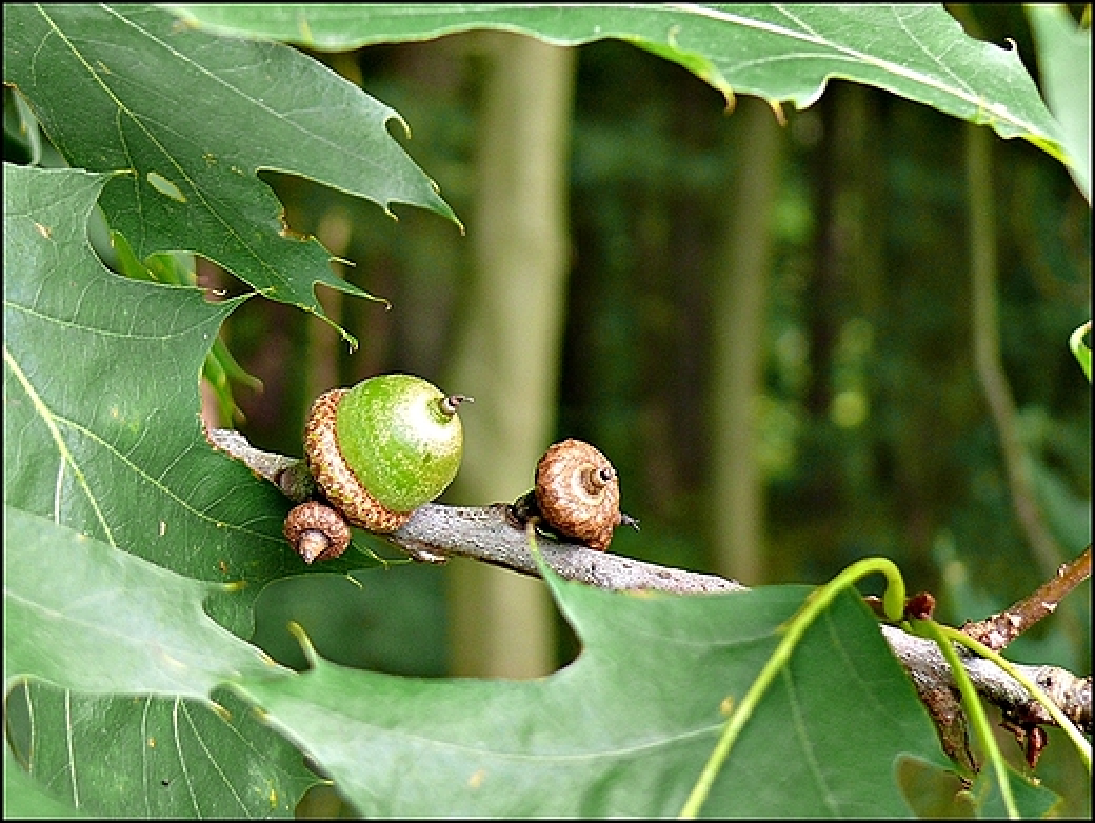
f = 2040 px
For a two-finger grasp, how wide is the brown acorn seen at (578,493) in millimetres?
16
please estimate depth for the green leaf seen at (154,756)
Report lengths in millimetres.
278
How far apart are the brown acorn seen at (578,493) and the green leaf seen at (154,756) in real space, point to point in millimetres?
70
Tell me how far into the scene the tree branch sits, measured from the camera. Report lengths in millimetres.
288
